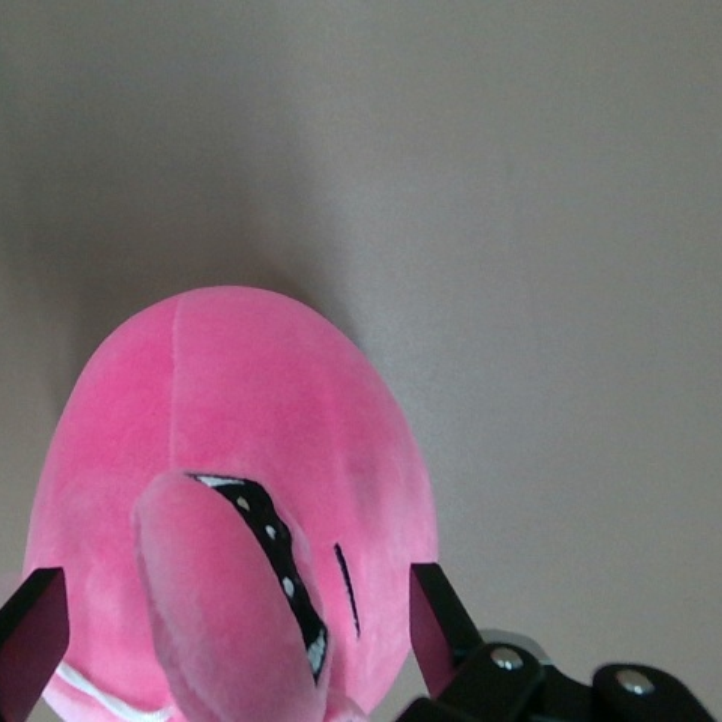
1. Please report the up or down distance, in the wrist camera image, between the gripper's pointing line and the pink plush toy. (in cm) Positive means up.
+2
